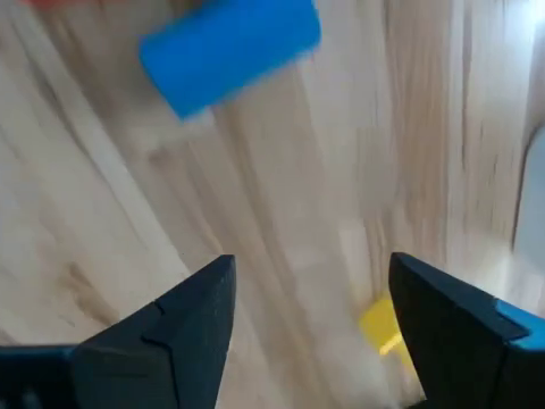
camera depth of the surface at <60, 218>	165 millimeters.
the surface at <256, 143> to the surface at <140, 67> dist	60 millimeters.
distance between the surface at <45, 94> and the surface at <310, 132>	113 millimeters.
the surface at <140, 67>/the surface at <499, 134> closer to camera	The surface at <140, 67>.
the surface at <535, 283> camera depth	323 millimeters.
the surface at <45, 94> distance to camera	141 millimeters.
